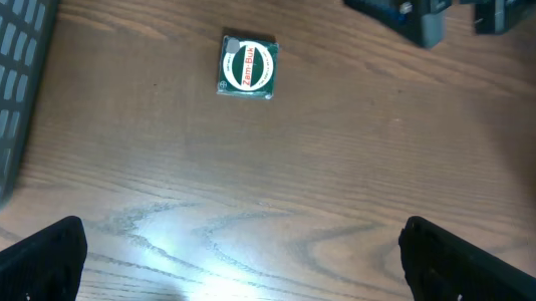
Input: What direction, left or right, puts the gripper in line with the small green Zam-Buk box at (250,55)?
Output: right
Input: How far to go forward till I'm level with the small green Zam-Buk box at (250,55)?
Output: roughly 288 mm
